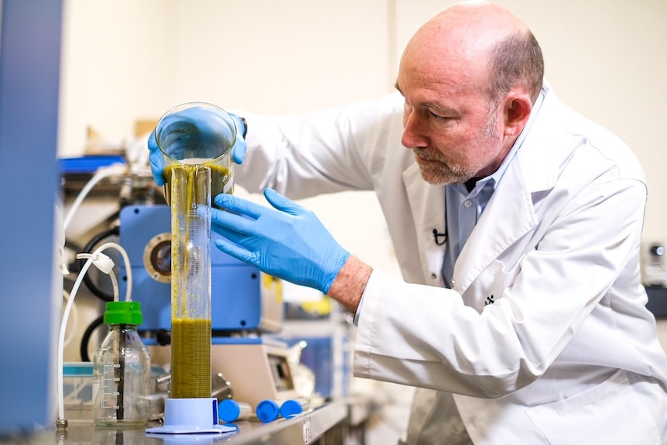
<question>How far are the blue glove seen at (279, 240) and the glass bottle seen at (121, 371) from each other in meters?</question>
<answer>0.33</answer>
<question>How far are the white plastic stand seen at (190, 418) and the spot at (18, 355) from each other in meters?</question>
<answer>0.38</answer>
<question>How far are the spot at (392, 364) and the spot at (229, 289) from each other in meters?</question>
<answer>0.35</answer>
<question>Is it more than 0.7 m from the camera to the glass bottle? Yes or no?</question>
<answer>yes</answer>
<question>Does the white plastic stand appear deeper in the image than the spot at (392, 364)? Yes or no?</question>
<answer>no</answer>
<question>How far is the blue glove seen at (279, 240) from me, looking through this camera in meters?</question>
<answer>1.66</answer>
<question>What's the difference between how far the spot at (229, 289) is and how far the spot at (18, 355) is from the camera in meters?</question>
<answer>0.76</answer>
